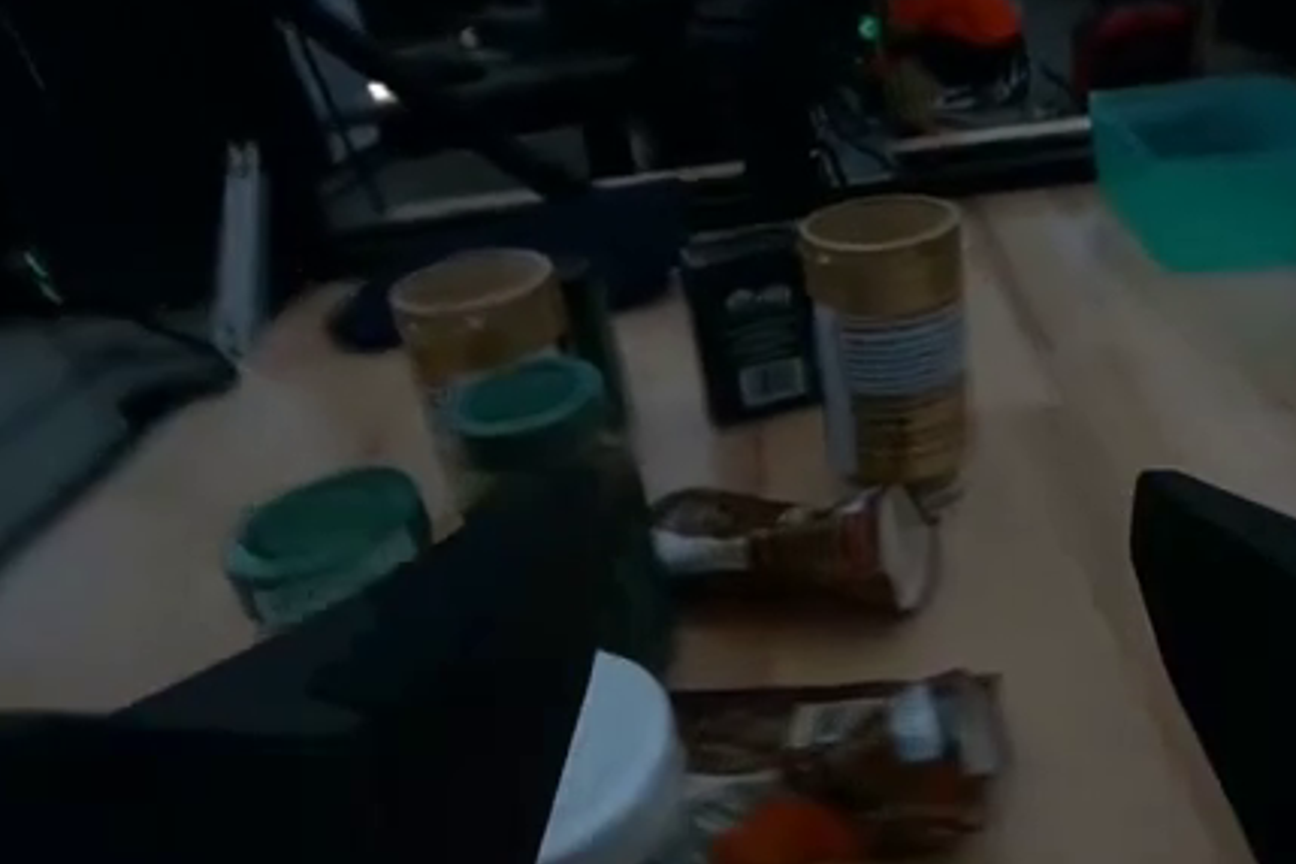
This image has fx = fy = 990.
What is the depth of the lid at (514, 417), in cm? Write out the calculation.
Actual size ≈ 4.0 cm
Endpoints: (453, 433), (603, 395)
Apparent size = √((603 - 453)² + (433 - 395)²) = 155 px
Distance = focal length · actual size / apparent size = 990 · 4.0 / 155 = 25.5 cm
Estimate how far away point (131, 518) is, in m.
0.450
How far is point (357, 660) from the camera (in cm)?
6.4
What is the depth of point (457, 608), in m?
0.071
